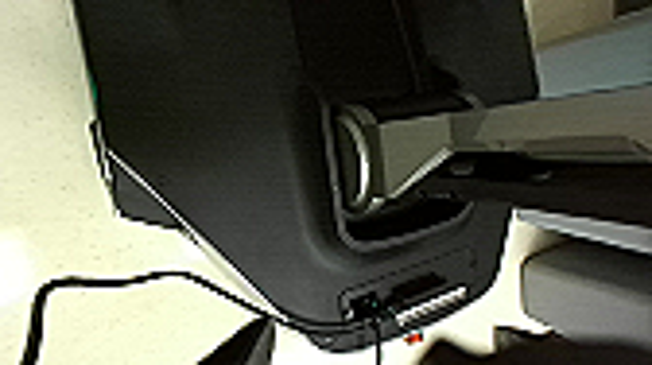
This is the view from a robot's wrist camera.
Out of pixel [164, 64] and pixel [424, 172], which one is the farther away?
pixel [164, 64]
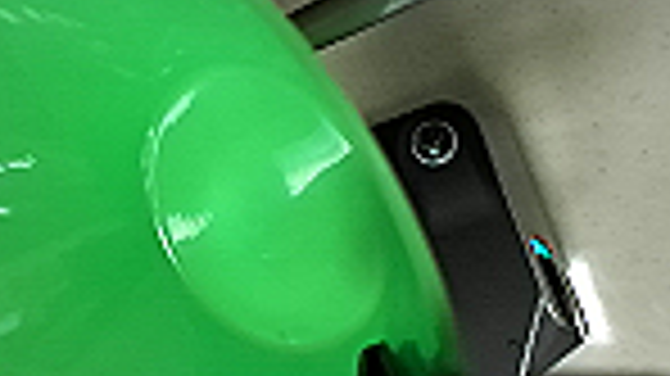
Out of pixel [124, 138] and pixel [459, 197], which one is the farther away?
pixel [459, 197]
